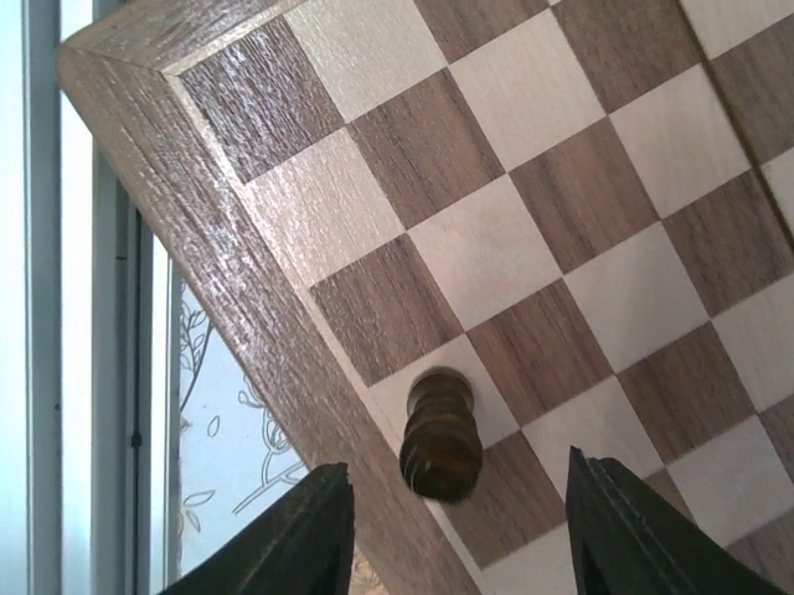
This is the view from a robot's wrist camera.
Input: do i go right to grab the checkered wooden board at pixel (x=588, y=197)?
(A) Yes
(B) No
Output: (A) Yes
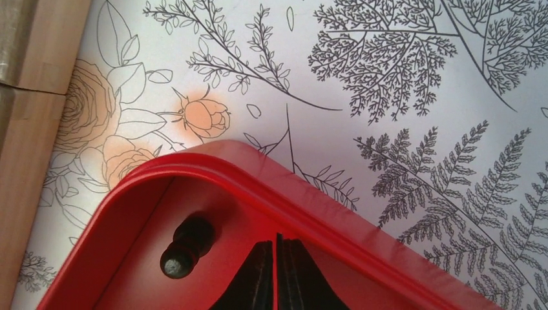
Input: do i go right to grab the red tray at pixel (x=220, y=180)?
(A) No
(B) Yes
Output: (A) No
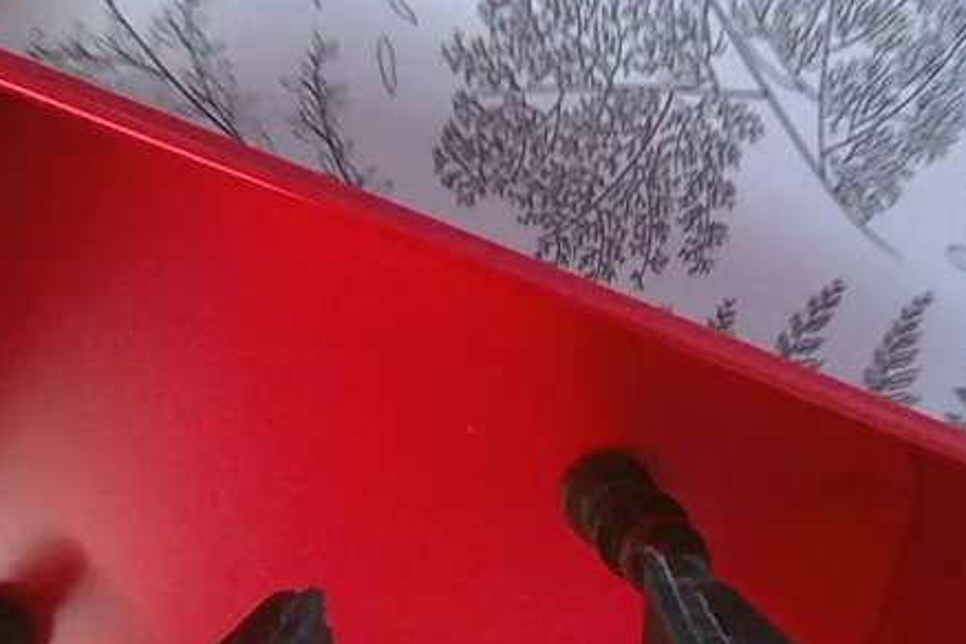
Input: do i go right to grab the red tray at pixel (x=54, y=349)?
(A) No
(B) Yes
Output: (A) No
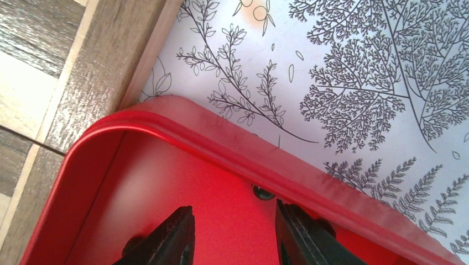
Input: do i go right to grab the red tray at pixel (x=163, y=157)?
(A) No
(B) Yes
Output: (A) No
